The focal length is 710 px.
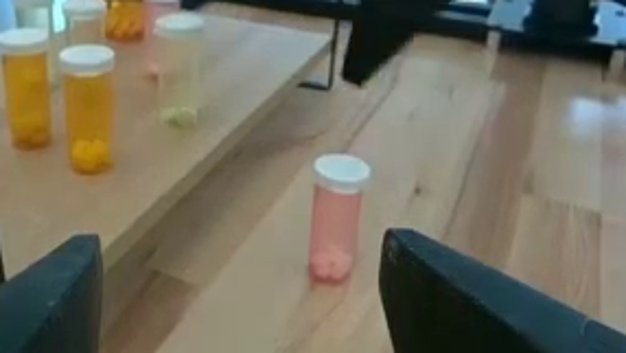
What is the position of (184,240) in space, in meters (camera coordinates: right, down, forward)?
(-0.072, 0.035, 0.390)

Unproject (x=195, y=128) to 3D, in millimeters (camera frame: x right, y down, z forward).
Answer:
(-69, -28, 407)

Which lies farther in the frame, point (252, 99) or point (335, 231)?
point (252, 99)

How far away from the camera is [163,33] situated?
388mm

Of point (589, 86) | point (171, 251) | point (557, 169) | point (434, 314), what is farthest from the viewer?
point (589, 86)

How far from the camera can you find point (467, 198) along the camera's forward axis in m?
0.462

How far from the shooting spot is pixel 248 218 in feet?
1.362

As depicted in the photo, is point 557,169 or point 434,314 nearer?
point 434,314

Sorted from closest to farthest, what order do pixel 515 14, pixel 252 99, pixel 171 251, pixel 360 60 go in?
pixel 360 60, pixel 171 251, pixel 252 99, pixel 515 14

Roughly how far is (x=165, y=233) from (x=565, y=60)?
45.6 centimetres

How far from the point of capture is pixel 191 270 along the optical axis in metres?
0.367

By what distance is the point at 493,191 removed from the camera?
18.53 inches

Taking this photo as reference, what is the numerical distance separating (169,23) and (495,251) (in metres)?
0.219

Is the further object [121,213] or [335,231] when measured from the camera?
[335,231]

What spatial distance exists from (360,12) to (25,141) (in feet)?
0.634

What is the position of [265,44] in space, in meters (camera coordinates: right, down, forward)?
(-0.037, -0.100, 0.542)

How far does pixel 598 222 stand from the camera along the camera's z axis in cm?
45.2

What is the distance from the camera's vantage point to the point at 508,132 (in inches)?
21.74

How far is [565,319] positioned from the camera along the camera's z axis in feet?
0.267

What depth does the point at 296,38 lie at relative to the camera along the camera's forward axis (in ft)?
1.848

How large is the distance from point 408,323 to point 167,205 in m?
0.258

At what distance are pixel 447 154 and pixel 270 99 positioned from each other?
0.434 feet

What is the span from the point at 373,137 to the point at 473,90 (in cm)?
13.3
